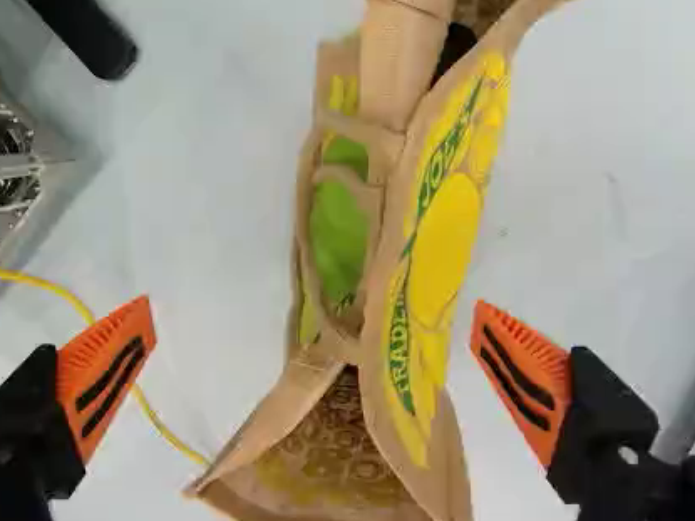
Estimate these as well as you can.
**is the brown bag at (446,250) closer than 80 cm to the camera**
Yep

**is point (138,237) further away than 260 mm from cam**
Yep

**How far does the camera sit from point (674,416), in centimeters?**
Approximately 58.1 cm

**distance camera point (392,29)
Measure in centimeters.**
Approximately 22.4 cm

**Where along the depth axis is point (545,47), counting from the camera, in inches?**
Approximately 18.0 in

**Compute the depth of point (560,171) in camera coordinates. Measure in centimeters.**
Approximately 49.9 cm

